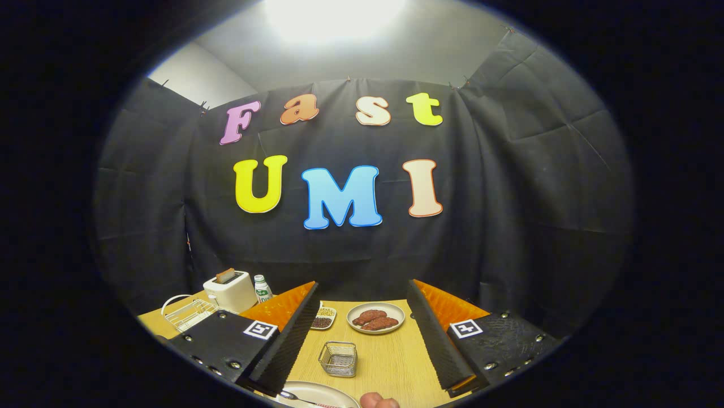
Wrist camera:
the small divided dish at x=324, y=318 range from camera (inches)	21.2
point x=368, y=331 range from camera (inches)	18.1
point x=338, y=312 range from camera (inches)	23.9
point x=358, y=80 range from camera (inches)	32.9
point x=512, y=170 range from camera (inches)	23.7
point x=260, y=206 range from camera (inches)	30.6
